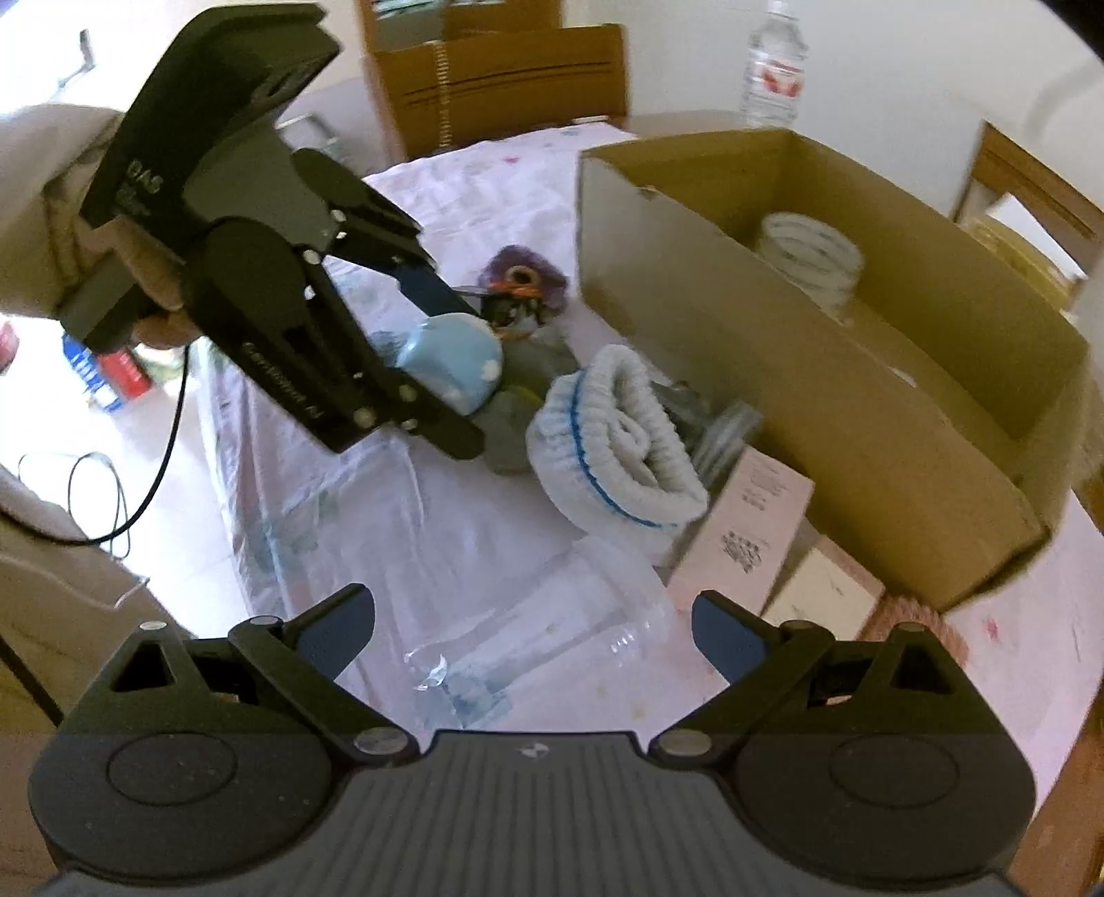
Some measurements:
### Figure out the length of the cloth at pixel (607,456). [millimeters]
81 millimetres

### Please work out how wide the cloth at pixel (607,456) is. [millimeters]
55 millimetres

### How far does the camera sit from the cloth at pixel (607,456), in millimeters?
169 millimetres

